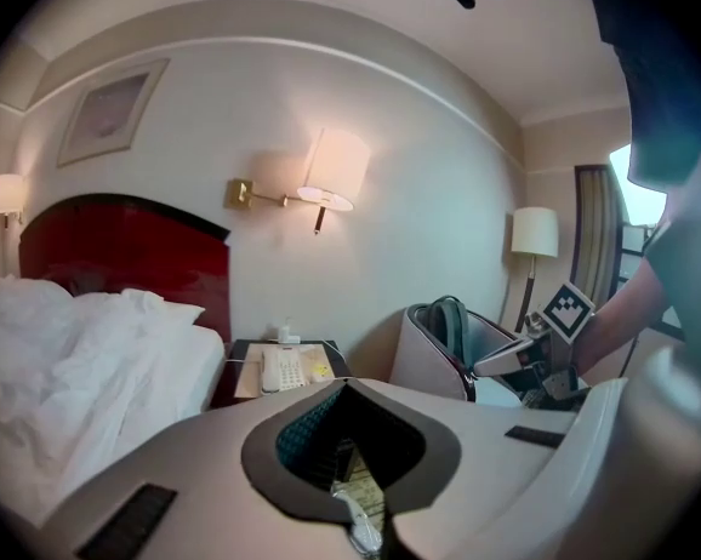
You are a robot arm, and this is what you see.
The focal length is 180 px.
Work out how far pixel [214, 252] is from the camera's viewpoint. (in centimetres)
69.9 cm

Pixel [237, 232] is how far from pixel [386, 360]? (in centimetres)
115.6 cm

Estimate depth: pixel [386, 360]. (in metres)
1.171 m

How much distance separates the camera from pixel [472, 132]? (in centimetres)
109.8 cm

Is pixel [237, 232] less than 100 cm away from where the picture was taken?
Yep

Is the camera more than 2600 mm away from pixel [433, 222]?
Nope

